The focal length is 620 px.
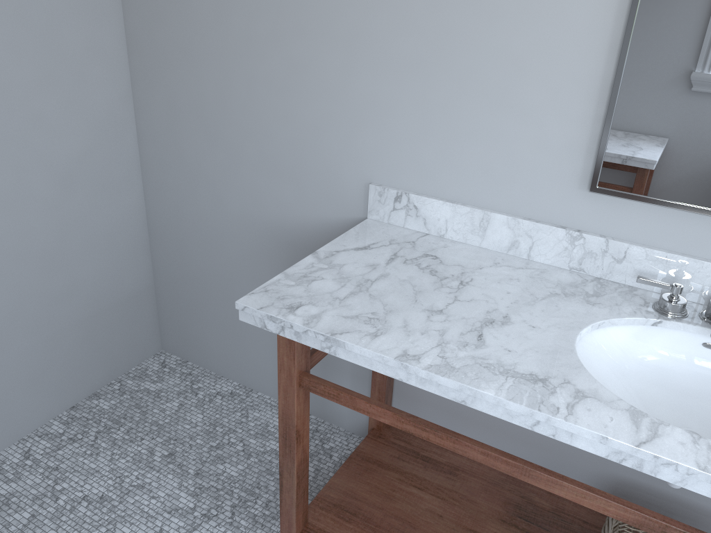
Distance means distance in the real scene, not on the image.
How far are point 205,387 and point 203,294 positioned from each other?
15.2 inches

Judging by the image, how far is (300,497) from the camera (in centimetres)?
164

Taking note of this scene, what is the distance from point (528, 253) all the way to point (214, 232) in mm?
1165

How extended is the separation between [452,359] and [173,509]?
1199 mm

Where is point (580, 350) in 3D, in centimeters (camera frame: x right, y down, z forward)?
(49, 18, 135)

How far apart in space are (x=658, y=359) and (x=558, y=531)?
2.05 feet

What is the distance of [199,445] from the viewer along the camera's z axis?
2205 mm

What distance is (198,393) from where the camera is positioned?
97.1 inches

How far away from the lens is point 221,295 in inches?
93.9

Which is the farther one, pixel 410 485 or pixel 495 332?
pixel 410 485

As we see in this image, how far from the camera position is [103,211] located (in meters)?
2.25

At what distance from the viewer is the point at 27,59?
1857 millimetres

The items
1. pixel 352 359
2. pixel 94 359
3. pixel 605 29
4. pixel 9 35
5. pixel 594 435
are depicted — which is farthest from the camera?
pixel 94 359

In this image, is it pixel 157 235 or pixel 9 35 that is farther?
pixel 157 235

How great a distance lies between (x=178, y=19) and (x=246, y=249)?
0.80 metres

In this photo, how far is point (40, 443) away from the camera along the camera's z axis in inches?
85.8

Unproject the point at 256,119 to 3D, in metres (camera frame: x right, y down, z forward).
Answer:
(-0.32, -0.47, 1.98)

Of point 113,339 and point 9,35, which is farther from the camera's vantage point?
point 113,339

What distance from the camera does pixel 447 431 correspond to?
4.26ft

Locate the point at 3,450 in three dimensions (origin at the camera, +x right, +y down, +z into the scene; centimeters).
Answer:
(-122, 64, 214)

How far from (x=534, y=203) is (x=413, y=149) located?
0.37 m

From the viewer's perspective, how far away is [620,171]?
1.46 metres

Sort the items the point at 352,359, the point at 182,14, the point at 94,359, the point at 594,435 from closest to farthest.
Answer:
1. the point at 594,435
2. the point at 352,359
3. the point at 182,14
4. the point at 94,359
